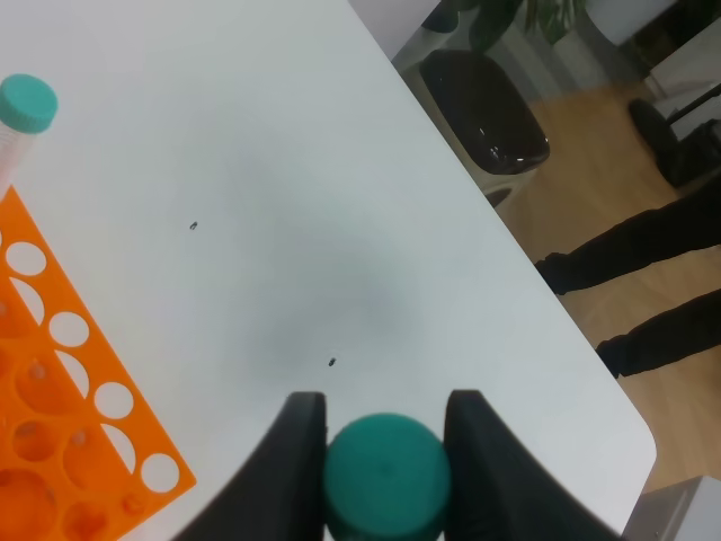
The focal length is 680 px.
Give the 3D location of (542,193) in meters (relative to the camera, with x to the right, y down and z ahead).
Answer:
(0.651, -0.261, 2.441)

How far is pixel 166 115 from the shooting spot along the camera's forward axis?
1.571 feet

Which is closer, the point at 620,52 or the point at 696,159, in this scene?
the point at 696,159

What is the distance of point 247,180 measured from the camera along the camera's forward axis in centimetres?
49.4

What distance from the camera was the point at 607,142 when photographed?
3063 mm

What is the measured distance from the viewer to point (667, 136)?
3.624 m

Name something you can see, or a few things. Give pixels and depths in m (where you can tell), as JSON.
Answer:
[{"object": "black bin", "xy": [483, 107], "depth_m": 1.348}, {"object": "rack", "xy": [56, 382]}]

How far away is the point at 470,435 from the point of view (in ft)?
0.309

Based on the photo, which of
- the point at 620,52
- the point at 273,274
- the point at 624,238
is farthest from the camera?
the point at 620,52

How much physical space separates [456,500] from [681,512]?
122.0 cm

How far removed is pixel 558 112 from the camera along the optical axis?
289.6 centimetres

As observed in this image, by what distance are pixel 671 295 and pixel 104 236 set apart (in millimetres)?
2534

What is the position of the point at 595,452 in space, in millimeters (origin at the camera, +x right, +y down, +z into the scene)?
(195, 153, 570)

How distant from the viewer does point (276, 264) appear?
18.45 inches

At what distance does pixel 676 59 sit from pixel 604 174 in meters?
1.626

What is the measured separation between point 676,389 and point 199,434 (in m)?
2.216

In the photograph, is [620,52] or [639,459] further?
[620,52]

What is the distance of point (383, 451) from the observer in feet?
0.339
